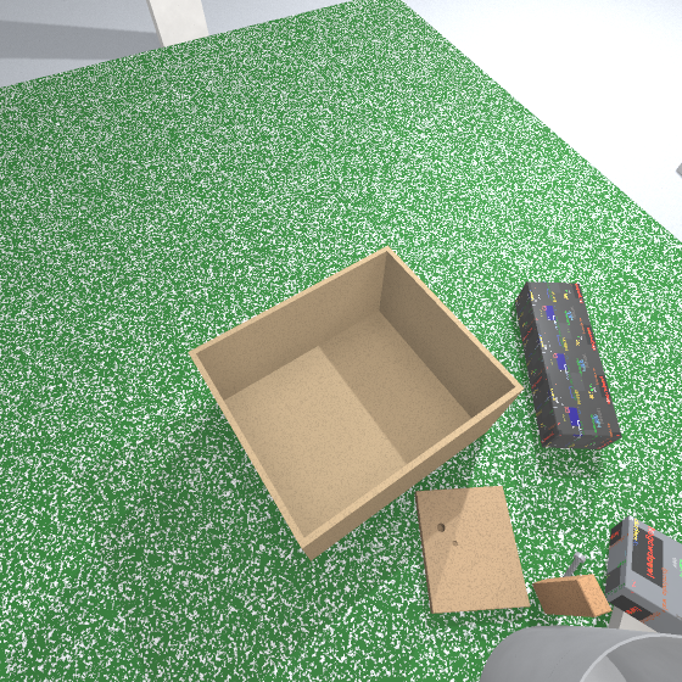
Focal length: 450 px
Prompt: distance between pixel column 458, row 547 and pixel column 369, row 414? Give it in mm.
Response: 148 millimeters

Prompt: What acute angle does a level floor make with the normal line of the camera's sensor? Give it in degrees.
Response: 60 degrees

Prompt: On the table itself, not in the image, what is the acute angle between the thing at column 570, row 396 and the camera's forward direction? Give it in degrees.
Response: 2 degrees

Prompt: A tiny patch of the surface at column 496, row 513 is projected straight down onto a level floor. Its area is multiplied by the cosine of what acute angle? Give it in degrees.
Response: 0 degrees

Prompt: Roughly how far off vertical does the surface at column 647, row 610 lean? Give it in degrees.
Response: 21 degrees

